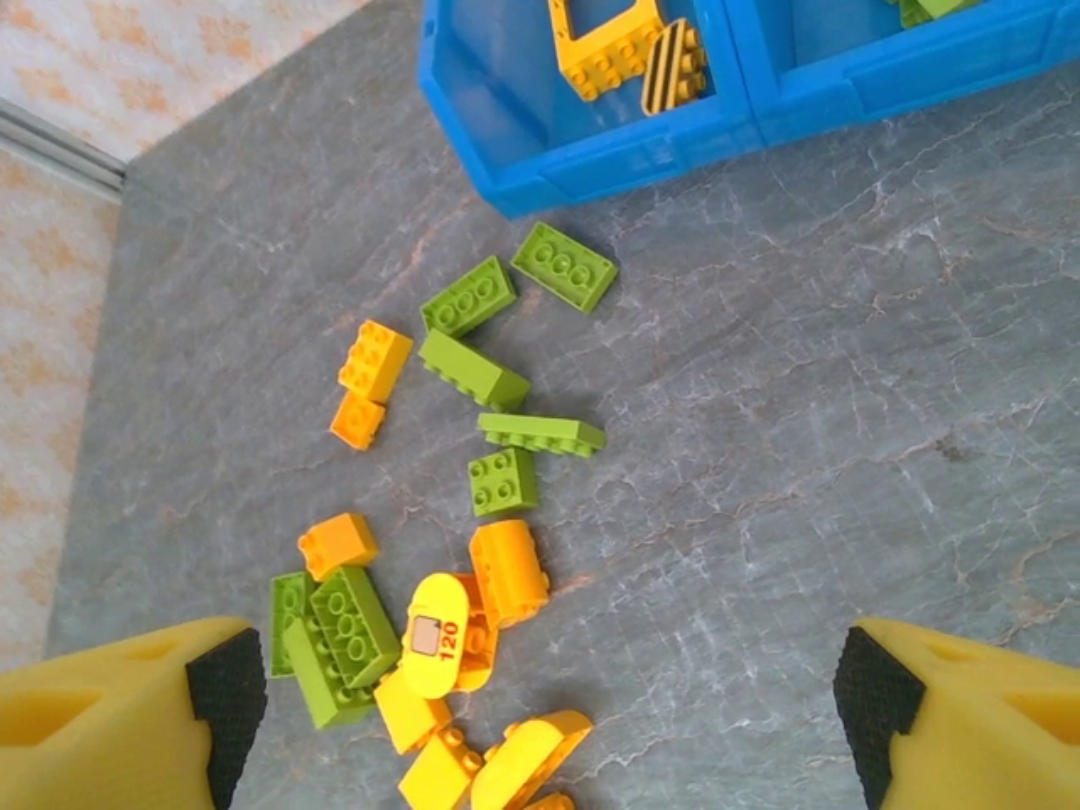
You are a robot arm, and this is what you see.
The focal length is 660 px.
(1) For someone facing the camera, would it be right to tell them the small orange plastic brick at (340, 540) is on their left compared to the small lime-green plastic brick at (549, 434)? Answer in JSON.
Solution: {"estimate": "no"}
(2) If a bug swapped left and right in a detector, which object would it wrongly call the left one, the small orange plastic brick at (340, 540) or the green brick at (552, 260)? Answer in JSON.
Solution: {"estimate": "the green brick"}
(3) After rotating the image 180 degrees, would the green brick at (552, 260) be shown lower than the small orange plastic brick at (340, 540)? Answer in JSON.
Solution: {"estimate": "yes"}
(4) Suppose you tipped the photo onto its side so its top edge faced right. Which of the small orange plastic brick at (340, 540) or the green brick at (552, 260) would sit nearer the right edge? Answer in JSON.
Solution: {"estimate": "the green brick"}
